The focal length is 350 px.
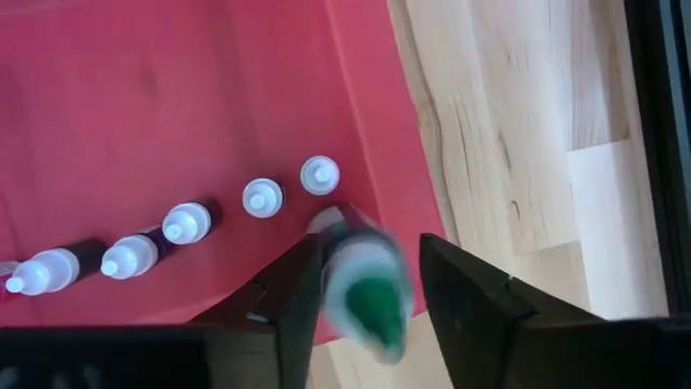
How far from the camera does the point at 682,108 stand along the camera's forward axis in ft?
0.662

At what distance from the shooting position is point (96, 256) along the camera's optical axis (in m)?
0.176

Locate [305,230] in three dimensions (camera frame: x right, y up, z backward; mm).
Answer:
(-21, -19, -193)

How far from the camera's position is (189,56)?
0.595 ft

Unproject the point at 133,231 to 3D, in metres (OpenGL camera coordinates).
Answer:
(-0.111, -0.019, -0.184)

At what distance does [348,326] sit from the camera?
9.0cm

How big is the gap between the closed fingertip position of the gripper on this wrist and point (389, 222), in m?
0.091

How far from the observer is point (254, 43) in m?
0.185

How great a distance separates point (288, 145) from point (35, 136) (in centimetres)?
12.7

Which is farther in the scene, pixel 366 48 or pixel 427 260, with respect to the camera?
pixel 366 48

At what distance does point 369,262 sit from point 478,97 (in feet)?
0.495

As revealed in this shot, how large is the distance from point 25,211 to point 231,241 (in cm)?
10.4

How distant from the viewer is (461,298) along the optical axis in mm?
76

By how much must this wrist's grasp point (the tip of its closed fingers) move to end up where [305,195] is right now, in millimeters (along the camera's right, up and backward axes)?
(-32, 19, -84)

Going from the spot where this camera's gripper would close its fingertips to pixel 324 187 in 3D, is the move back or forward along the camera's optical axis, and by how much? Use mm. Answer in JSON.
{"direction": "forward", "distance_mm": 42}

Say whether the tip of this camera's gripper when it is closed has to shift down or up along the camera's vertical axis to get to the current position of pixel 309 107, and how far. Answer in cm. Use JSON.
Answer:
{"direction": "up", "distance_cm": 6.6}

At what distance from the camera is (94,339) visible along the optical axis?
3.5 cm

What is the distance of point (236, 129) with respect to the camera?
0.186 meters

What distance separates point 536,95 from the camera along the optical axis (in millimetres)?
205

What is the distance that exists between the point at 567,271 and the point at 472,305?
182 millimetres

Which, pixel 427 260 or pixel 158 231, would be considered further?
pixel 158 231

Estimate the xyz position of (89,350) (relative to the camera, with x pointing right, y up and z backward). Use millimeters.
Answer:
(-25, -15, -34)

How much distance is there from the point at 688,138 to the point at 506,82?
0.114m

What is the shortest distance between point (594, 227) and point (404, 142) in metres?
0.131
